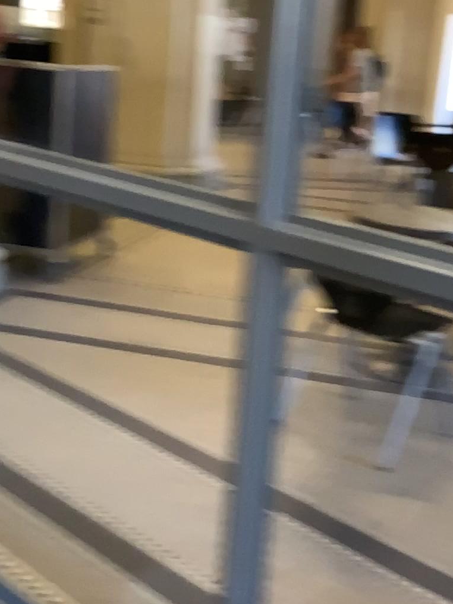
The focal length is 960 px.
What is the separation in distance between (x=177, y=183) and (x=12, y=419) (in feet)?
7.06

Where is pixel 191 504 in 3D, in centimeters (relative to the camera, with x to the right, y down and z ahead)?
(-11, 62, 303)

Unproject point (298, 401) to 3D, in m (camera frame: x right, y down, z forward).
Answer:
(0.29, 0.40, 3.93)

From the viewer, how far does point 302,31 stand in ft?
4.38

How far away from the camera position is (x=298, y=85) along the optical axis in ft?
4.42

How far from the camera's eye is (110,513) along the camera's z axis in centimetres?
296

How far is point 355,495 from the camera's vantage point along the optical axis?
10.4 ft

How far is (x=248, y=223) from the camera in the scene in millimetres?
1451

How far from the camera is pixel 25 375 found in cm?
402

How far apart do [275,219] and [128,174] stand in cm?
38

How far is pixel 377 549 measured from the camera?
2838 mm

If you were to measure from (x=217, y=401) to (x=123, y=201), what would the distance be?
2234 mm

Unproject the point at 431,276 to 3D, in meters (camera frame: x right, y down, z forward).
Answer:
(0.26, -0.03, 1.22)

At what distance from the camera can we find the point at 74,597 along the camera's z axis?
2553mm

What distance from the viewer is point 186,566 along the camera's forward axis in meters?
2.68
